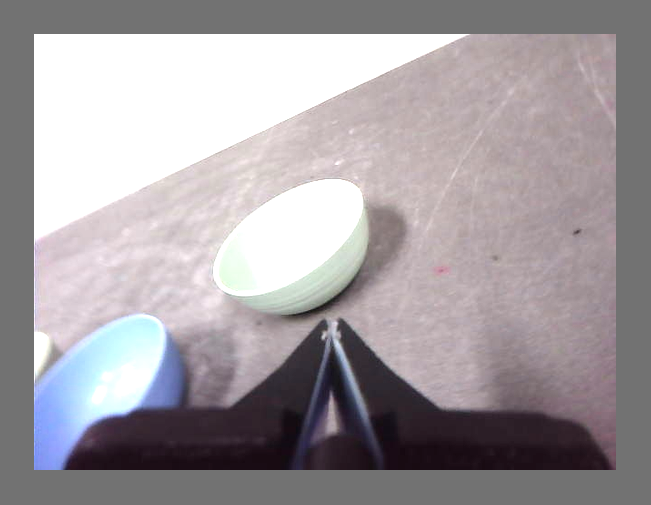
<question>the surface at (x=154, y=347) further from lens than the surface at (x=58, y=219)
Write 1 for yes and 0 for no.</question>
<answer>0</answer>
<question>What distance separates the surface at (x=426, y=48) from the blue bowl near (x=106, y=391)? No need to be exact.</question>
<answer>Around 654 mm</answer>
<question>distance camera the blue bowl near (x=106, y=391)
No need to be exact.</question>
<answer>Around 353 mm</answer>
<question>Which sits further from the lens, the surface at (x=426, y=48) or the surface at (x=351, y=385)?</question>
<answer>The surface at (x=426, y=48)</answer>
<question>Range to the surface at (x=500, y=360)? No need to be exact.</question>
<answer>Around 229 mm</answer>
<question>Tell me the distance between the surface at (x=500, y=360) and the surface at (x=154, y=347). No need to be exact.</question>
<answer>Around 266 mm</answer>
